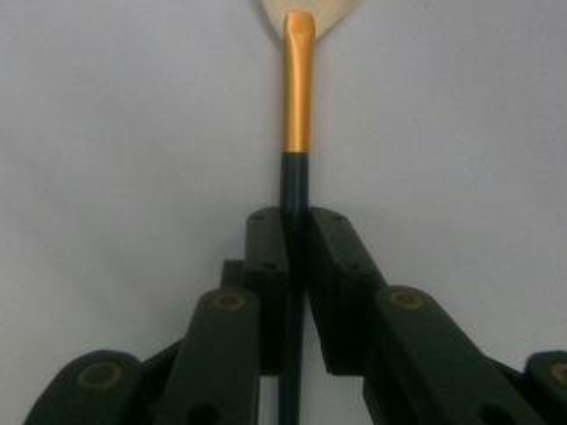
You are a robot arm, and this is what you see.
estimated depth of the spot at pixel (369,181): 0.115 m
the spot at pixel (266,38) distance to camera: 0.108 m
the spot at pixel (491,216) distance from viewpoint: 0.119 m
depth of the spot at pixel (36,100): 0.107 m
